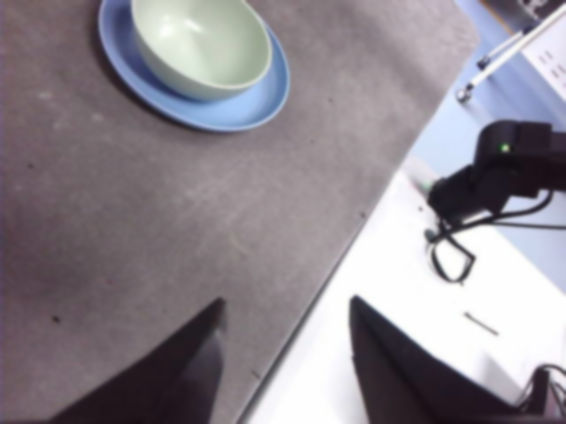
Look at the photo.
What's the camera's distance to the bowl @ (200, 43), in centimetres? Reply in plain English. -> The bowl @ (200, 43) is at a depth of 45.4cm.
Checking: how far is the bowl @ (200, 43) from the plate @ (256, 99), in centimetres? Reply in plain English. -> As the crow flies, the bowl @ (200, 43) to the plate @ (256, 99) is 8.9cm.
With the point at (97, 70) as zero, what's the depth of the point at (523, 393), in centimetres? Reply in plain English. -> The point at (523, 393) is farther from the camera than the point at (97, 70) by 10.1cm.
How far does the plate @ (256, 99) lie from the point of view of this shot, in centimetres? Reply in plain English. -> The distance from the camera to the plate @ (256, 99) is 45.5cm.
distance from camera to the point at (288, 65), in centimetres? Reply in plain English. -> From where the picture was taken, the point at (288, 65) is about 51.6cm away.
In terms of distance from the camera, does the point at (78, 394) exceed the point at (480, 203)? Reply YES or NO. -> NO
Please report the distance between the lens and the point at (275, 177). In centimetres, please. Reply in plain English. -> The distance between the lens and the point at (275, 177) is 43.3cm.
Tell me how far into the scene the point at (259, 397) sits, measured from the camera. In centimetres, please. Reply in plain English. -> The point at (259, 397) lies at roughly 33.2cm from the camera.
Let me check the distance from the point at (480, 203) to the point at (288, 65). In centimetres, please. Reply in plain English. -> The vector from the point at (480, 203) to the point at (288, 65) has a length of 28.8cm.
